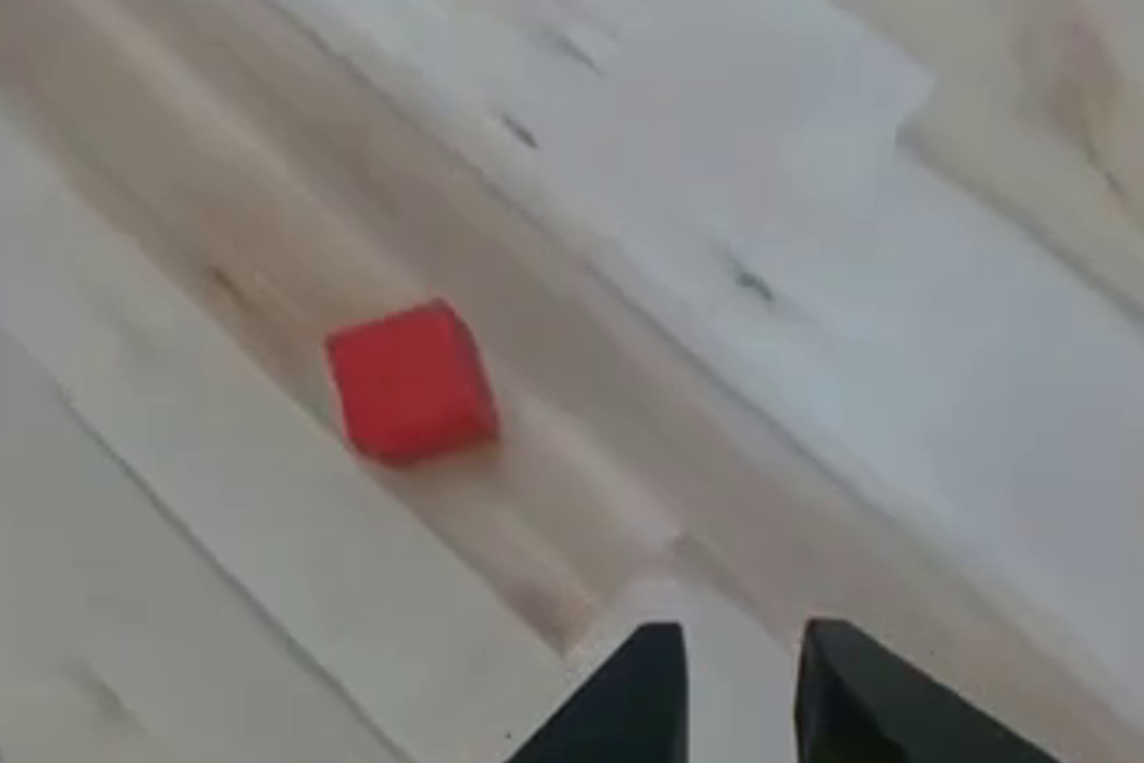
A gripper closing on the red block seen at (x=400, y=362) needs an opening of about 3.4 cm.
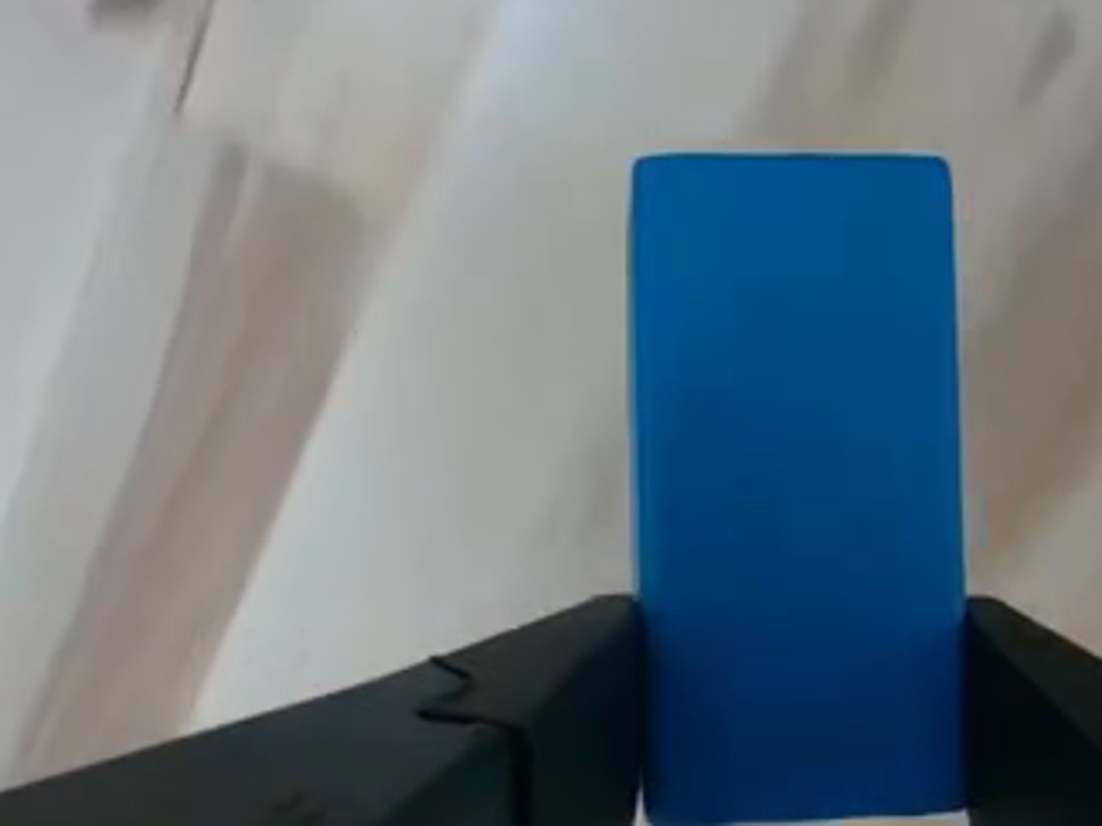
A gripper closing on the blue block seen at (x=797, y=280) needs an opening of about 3.0 cm.
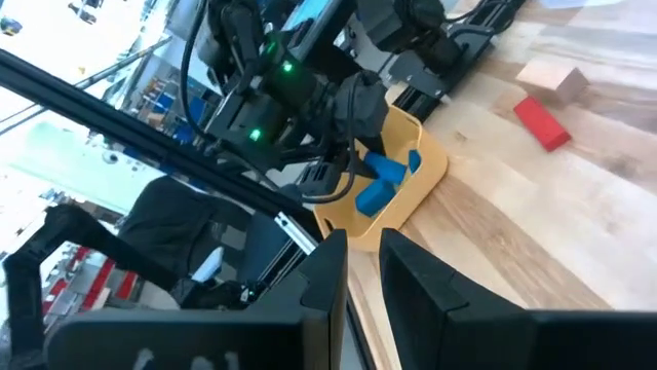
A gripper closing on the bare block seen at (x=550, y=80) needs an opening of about 4.0 cm.
